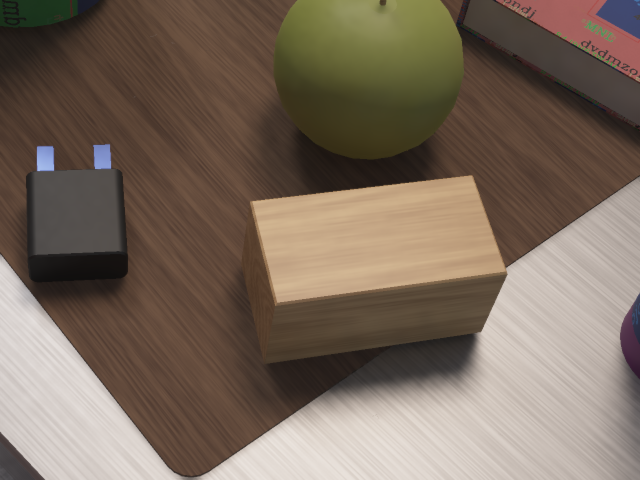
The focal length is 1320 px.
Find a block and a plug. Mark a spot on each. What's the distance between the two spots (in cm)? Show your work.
Block: at (370, 267), depth ≈ 46.7 cm
Plug: at (76, 220), depth ≈ 49.3 cm
Difference in the image plane ≈ 11.0 cm
Depth difference = 49.3 − 46.7 = 2.6 cm
Distance = √(difference in the image plane² + depth difference²) = √(11.0² + 2.6²) = 11.3 cm
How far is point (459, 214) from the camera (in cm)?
48.5
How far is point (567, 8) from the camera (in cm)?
57.6
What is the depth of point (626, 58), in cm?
56.4
